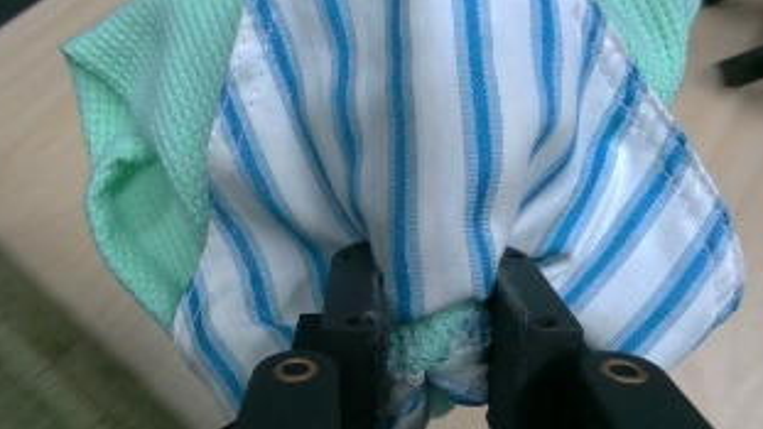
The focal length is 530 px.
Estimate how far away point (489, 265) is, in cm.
8.8
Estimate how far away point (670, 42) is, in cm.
12.4
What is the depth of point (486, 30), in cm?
8.2
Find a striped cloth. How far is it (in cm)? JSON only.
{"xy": [447, 128], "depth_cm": 8.2}
